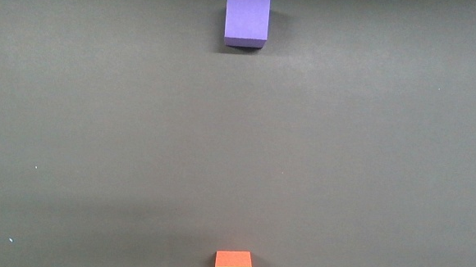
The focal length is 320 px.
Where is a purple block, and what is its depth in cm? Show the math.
Position in the image: (248, 10)
Opposite edges: (226, 18), (268, 21)
Apparent span = √((268 - 226)² + (21 - 18)²) = 42 px
Physical span ≈ 6.0 cm
Distance = focal length · physical span / apparent span = 320 · 6.0 / 42 = 45.7 cm
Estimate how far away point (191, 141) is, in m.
0.54
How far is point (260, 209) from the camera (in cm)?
55.9
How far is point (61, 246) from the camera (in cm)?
58.1
